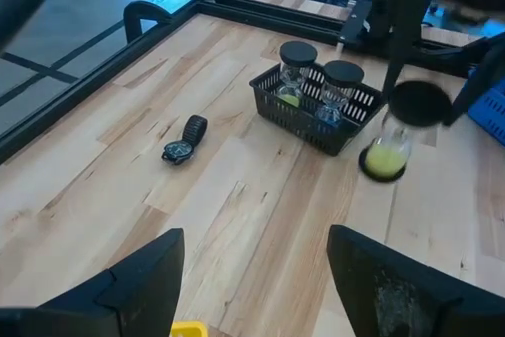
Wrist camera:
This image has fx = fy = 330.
Operator: What width must the gripper clear to close on the black cap at 344,73? Tell me briefly.
Robot: Around 44 mm, I'd say.
Operator: gripper aperture needed for the black lid at 298,53? Tell me briefly.
Robot: Close to 44 mm.
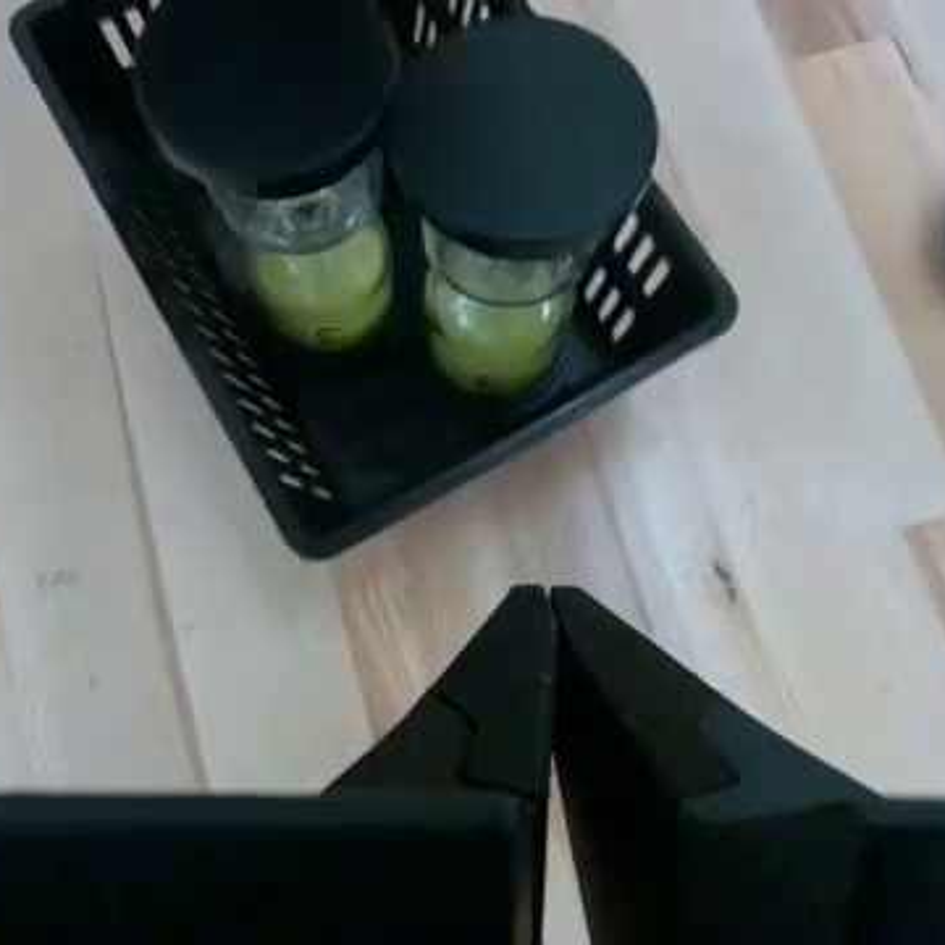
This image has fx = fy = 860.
Operator: What width must the gripper clear to close on the black disc at 523,135? Tell me briefly.
Robot: Around 46 mm, I'd say.
